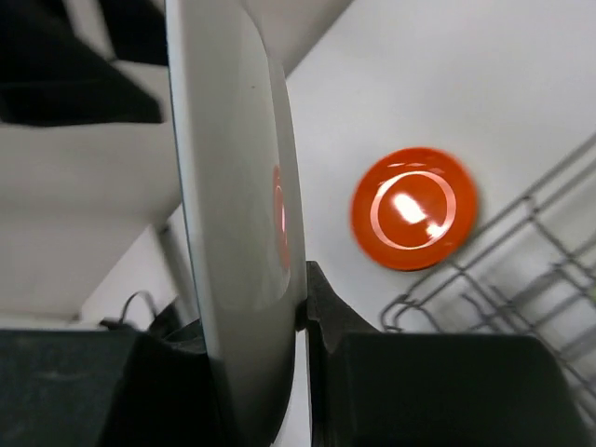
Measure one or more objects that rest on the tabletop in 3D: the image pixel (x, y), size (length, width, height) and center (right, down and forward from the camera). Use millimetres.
1. orange plate: [413, 208]; [145, 145, 19]; [136, -18, 438] mm

